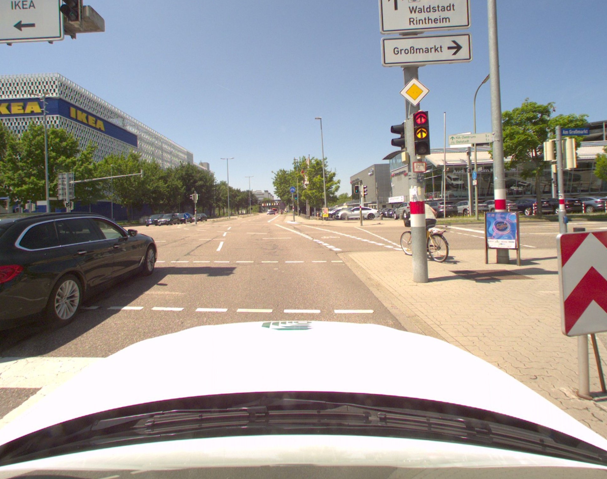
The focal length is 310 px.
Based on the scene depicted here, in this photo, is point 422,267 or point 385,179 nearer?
point 422,267

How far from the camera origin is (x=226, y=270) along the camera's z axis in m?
7.40

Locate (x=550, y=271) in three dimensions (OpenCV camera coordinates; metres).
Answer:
(5.15, 0.64, 6.94)

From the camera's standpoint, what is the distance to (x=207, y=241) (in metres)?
13.9

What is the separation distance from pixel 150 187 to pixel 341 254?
51.4 m

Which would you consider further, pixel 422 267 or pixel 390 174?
pixel 390 174

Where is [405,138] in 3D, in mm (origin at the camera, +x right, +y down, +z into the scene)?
(2063, -2048, 6257)

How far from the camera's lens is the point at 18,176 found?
38339mm

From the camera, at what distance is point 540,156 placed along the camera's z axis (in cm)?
913

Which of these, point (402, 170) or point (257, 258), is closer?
point (257, 258)

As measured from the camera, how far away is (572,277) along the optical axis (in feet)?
21.2

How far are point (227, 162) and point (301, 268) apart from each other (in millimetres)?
45752

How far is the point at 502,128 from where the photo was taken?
2253 cm

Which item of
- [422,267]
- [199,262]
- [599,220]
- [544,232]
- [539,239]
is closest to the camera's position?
[422,267]

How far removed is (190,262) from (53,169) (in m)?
47.0

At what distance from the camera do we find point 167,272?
279 inches

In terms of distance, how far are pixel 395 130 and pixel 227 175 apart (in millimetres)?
46612

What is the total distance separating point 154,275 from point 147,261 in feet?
2.11

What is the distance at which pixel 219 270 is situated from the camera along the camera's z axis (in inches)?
292

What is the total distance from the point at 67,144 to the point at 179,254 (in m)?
47.7

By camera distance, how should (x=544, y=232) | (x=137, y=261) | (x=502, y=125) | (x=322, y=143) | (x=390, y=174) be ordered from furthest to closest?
(x=390, y=174) → (x=322, y=143) → (x=502, y=125) → (x=544, y=232) → (x=137, y=261)

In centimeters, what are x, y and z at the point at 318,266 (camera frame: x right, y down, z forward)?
(35, 65, 786)

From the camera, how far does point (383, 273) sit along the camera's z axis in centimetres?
694
